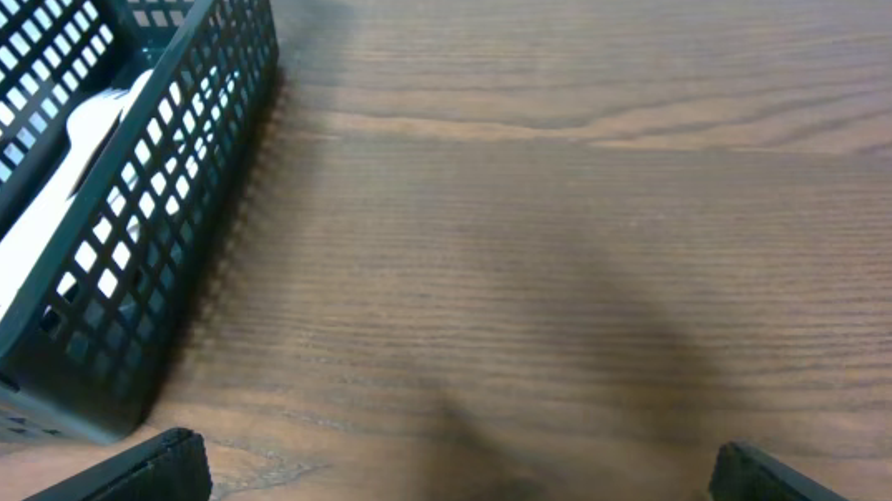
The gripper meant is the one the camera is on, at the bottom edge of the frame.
(1) How far must the end effector travel sideways and vertically to aim directly at the black basket seen at x=34, y=43?
Solution: left 0.225m and up 0.068m
(2) Give me the depth of the black basket seen at x=34, y=43.
Solution: 0.283m
